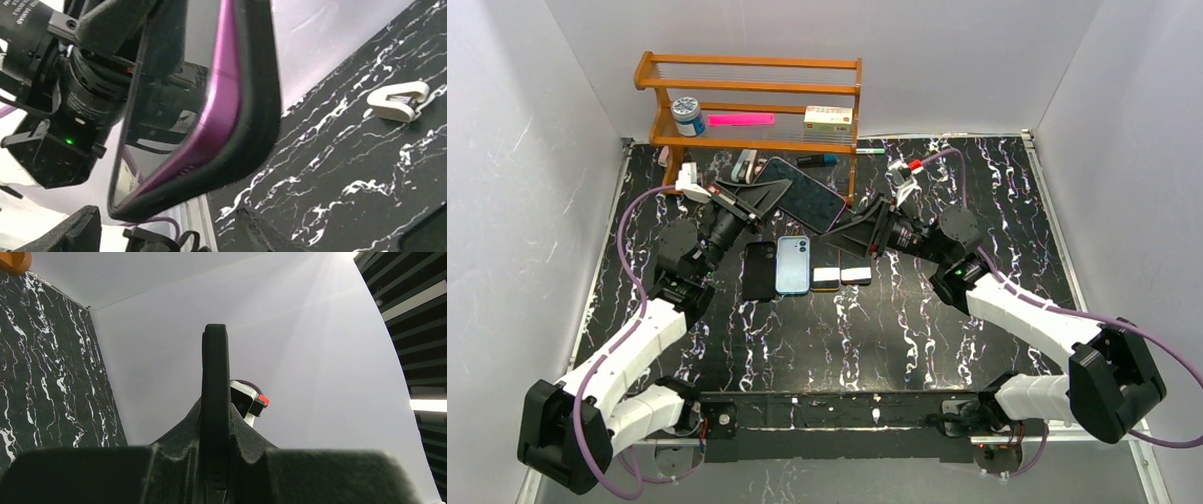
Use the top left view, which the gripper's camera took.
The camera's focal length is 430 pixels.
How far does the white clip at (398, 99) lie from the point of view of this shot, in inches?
About 20.5 inches from the camera.
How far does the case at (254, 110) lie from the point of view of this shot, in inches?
About 3.5 inches from the camera.
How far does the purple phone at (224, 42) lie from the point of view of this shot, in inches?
About 3.7 inches from the camera.
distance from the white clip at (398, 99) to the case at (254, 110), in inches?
About 19.7 inches, straight-line.
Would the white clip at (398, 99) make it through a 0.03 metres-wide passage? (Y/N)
N
